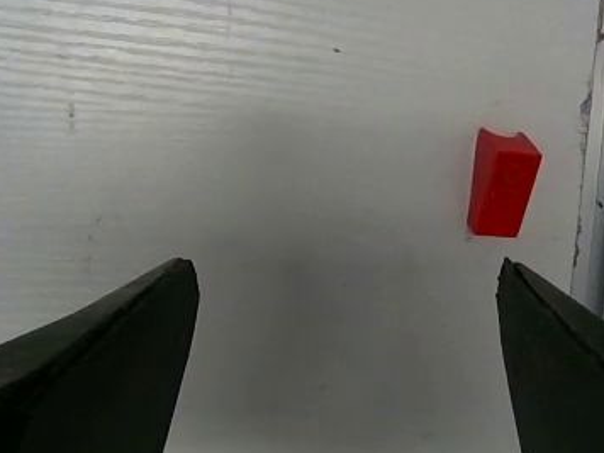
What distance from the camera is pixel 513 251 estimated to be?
23.3 centimetres

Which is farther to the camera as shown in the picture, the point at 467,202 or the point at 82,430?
the point at 467,202

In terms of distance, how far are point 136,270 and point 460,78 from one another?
12.4cm

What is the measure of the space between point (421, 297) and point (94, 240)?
0.361ft

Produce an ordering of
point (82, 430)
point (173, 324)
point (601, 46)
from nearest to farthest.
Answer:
point (82, 430) < point (173, 324) < point (601, 46)

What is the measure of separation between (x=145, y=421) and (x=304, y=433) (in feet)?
0.405

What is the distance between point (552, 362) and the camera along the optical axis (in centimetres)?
10.1

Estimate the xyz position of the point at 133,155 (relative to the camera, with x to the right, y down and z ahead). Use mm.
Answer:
(-52, -22, 214)

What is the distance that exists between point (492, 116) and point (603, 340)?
0.466ft

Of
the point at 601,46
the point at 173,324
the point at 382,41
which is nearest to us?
the point at 173,324

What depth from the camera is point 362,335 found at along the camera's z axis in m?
0.232

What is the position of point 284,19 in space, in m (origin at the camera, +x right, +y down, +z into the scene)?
(-0.005, -0.066, 0.211)

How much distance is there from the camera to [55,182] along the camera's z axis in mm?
213

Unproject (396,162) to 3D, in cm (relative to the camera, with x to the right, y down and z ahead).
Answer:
(3.2, -2.2, 22.3)

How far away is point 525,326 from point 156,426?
71 millimetres

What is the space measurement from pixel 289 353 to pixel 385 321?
3.5 centimetres

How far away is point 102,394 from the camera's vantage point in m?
0.104

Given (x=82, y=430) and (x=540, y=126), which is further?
(x=540, y=126)

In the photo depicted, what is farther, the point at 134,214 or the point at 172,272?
the point at 134,214

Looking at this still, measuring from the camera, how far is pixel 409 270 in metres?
0.230

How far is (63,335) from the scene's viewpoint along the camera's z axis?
104 mm

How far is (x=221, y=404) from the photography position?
23.1cm

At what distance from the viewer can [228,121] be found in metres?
0.215
